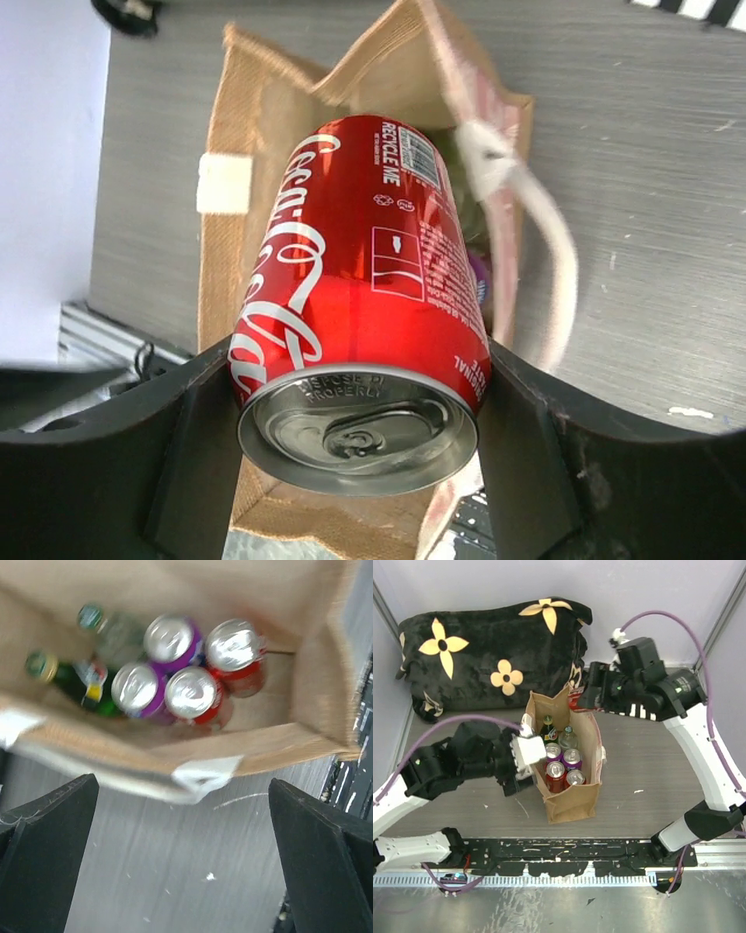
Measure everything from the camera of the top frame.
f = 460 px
(1) From where the camera is, is pixel column 518, row 63 the more distant one compared to the red cola can at column 361, row 257?
(A) Yes
(B) No
Solution: (A)
(2) How far is the red cola can at column 361, row 257 to the canvas bag at column 251, row 140?
(A) 233 millimeters
(B) 477 millimeters
(C) 979 millimeters
(D) 113 millimeters
Solution: (A)
(3) Judging from the image, how far is pixel column 518, row 63 from pixel column 460, row 411?
(A) 433 millimeters
(B) 266 millimeters
Solution: (A)
(4) The canvas bag at column 251, row 140 — depth?
(A) 558 millimeters
(B) 304 millimeters
Solution: (B)
